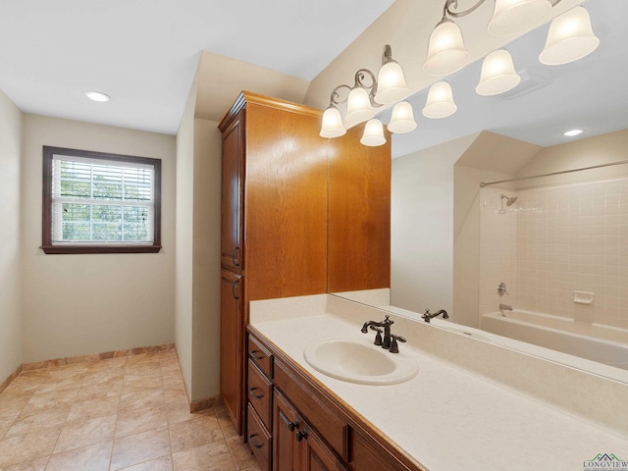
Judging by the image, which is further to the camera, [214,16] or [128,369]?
[128,369]

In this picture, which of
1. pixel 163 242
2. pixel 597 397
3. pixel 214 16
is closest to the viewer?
pixel 597 397

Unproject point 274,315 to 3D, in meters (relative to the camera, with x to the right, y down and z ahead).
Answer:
(-0.25, 0.50, 1.81)

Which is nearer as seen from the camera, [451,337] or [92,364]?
[451,337]

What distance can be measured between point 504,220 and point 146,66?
237 cm

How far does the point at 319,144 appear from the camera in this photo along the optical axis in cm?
198

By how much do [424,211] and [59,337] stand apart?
12.1 ft

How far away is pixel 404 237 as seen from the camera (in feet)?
4.95

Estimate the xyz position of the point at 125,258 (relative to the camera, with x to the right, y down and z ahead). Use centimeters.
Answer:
(-209, 26, 321)

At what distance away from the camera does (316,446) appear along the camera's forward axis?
1013 millimetres

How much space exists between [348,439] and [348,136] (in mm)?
1642

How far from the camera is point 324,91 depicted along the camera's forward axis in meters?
2.06

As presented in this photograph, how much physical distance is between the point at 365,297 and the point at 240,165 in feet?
3.63

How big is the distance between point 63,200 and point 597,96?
159 inches

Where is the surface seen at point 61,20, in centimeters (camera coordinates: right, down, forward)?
(-139, -119, 160)

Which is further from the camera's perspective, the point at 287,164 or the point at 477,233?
the point at 287,164

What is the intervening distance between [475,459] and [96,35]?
2.58 metres

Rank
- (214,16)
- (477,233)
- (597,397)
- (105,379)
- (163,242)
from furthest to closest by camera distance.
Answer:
(163,242) > (105,379) > (214,16) > (477,233) > (597,397)

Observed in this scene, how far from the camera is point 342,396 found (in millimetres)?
914

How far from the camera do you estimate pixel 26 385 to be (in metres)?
2.58

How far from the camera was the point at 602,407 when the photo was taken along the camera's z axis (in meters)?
0.77

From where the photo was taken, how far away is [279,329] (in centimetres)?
163

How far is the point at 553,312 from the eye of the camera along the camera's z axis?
3.01 feet
